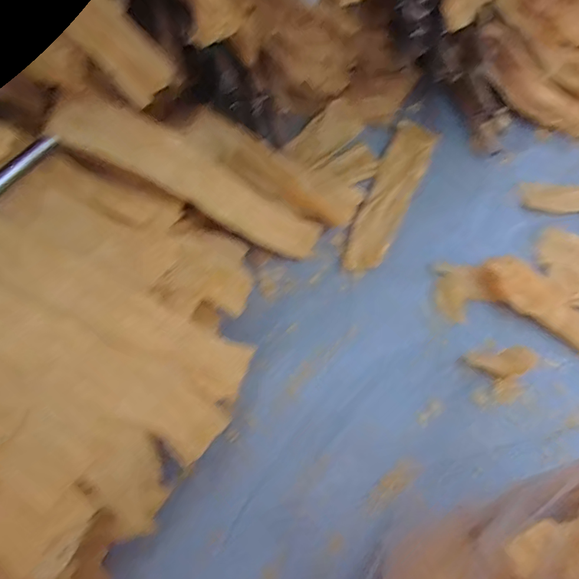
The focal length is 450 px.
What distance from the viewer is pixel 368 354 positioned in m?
0.658

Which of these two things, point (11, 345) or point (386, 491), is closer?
point (11, 345)

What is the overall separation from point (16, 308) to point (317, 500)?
1.352 feet

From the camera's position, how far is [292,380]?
63.7 centimetres

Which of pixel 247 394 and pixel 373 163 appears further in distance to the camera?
pixel 373 163

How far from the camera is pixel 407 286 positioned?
0.687m

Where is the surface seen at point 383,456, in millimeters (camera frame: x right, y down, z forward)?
(123, 219, 591)

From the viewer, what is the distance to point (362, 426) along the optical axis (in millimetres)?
612

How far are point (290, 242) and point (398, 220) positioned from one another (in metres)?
0.171

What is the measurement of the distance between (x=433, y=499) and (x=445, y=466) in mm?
45

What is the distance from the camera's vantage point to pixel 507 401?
624 millimetres

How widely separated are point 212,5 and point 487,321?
0.542m

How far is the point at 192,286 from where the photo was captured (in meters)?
0.527

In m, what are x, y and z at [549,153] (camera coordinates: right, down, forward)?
(0.488, -0.256, 0.849)

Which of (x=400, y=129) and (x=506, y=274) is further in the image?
(x=400, y=129)

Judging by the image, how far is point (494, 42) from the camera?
2.472ft

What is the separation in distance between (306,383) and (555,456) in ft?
1.102

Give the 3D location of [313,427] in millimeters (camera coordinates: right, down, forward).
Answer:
(33, 186, 610)

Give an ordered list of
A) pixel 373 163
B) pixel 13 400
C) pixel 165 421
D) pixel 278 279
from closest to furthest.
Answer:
pixel 13 400
pixel 165 421
pixel 278 279
pixel 373 163

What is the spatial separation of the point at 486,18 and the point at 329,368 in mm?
608

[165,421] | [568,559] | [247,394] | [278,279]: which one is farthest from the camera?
[278,279]

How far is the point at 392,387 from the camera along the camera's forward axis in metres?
0.636

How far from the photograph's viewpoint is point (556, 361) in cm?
64.0
